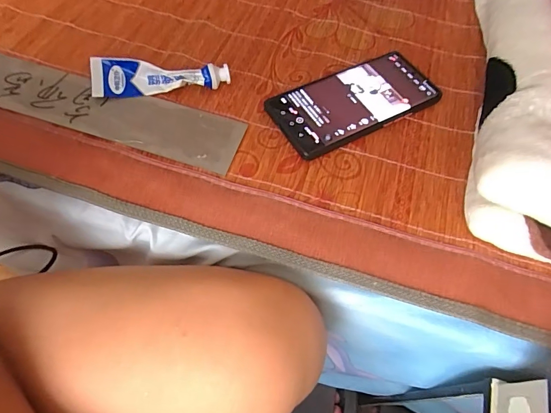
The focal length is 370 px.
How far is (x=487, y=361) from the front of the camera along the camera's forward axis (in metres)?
0.29

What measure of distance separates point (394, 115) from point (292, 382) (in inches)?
9.84

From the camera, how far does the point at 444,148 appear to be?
33.5 centimetres

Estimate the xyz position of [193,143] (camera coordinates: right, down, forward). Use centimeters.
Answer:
(-7.2, -5.6, 32.7)

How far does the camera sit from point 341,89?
1.183ft

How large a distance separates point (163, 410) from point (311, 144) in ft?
0.74

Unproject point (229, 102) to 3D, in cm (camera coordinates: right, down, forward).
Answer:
(-4.4, -10.0, 35.9)

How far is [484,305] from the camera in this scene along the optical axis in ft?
0.88

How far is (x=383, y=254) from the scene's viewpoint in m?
0.28

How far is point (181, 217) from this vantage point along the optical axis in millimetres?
293

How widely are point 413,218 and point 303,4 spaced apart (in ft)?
1.01

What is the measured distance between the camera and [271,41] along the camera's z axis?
1.345 ft

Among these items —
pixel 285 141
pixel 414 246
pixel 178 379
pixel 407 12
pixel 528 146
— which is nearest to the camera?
pixel 178 379

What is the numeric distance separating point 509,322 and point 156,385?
241mm

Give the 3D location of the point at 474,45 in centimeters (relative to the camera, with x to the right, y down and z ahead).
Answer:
(22.9, -18.6, 42.9)

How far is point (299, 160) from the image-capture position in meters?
0.33

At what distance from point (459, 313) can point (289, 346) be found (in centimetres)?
12.7

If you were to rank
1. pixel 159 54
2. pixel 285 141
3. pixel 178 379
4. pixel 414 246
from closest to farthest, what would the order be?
pixel 178 379
pixel 414 246
pixel 285 141
pixel 159 54

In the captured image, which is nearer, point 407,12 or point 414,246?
point 414,246

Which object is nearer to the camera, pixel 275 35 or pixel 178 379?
pixel 178 379

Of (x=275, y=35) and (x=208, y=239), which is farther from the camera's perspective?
(x=275, y=35)

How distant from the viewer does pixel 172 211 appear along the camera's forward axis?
0.30 metres

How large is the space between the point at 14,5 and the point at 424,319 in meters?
0.53
